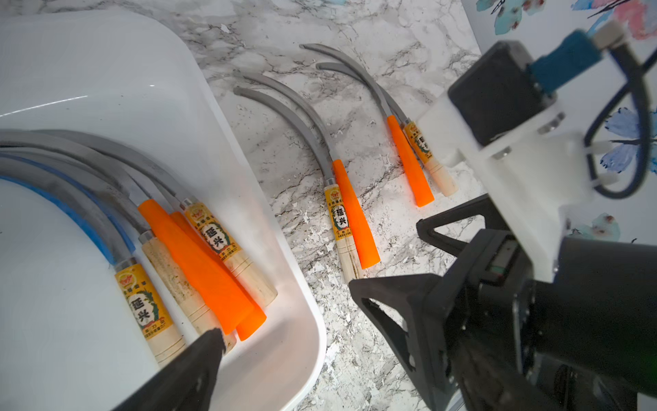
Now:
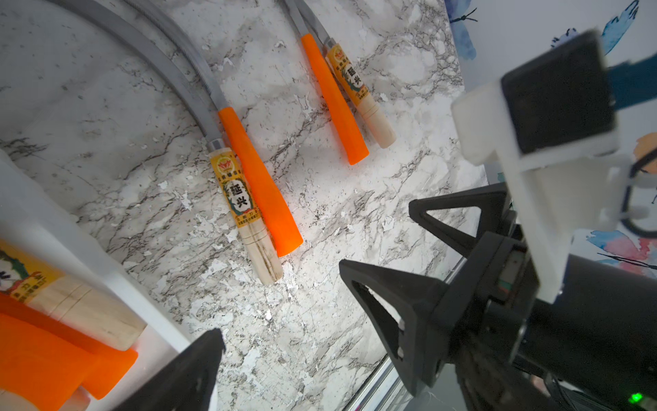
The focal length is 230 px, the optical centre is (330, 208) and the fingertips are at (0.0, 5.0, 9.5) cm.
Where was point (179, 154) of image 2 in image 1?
[306, 186]
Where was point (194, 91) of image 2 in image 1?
[320, 148]
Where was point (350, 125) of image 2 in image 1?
[419, 177]
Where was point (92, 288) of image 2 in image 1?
[253, 261]
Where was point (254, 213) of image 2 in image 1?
[349, 230]
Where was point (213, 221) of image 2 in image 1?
[319, 233]
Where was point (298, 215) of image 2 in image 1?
[376, 240]
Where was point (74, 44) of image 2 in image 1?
[266, 122]
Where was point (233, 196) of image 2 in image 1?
[337, 216]
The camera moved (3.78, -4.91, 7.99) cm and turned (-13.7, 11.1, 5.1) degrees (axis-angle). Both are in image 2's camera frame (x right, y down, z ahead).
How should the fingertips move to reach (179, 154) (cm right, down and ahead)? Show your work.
In image 1: (306, 186)
Lens distortion: small
Corrected for the turn = (306, 186) rotated by (13.7, -11.1, -5.1) degrees = (252, 130)
Disparity in x = 252 - 179 = 73 px
Pixels from centre = 252 - 330 = -78 px
Depth = (focal length * move right - pixels from centre * move ahead) / disparity = (230 * 3.78 - (-78) * 7.99) / 73 = (869.4 - (-623.22)) / 73 = 1492.62 / 73 = 20.4 cm
Right of the camera: about -13.5 cm
Down from the camera: about -4.5 cm
From the fingertips = (right, down, depth) - fingertips = (-13.5, -4.5, 20.4) - (0.0, 5.0, 9.5) = (-13.5, -9.5, 10.9) cm
Between the fingers? no
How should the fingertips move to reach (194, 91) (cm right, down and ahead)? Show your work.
In image 1: (320, 148)
Lens distortion: small
Corrected for the turn = (320, 148) rotated by (13.7, -11.1, -5.1) degrees = (262, 84)
Disparity in x = 262 - 194 = 68 px
Pixels from centre = 262 - 330 = -68 px
Depth = (focal length * move right - pixels from centre * move ahead) / disparity = (230 * 3.78 - (-68) * 7.99) / 68 = (869.4 - (-543.32)) / 68 = 1412.72 / 68 = 20.8 cm
Right of the camera: about -12.4 cm
Down from the camera: about -9.9 cm
From the fingertips = (right, down, depth) - fingertips = (-12.4, -9.9, 20.8) - (0.0, 5.0, 9.5) = (-12.4, -14.9, 11.3) cm
Between the fingers? no
